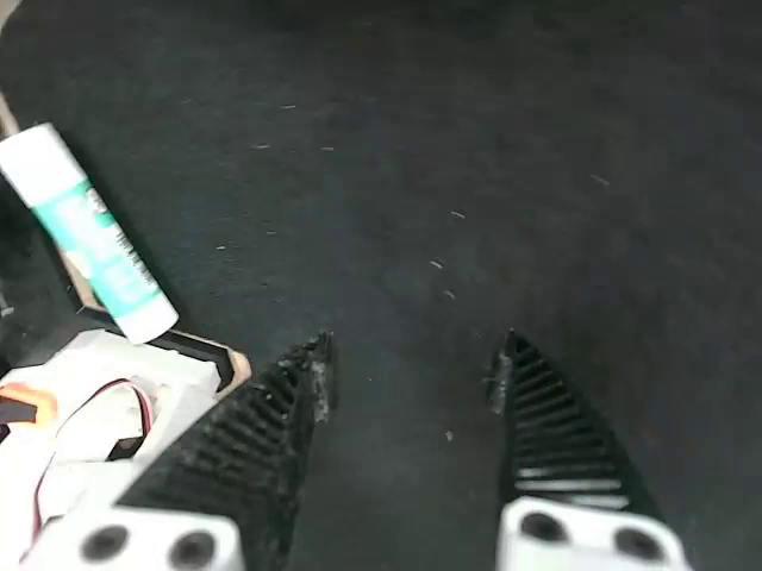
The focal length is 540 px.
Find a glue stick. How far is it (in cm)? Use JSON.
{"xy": [89, 231], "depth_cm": 18.6}
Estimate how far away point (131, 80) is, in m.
0.18
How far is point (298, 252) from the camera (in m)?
0.21
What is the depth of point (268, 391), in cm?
11.0
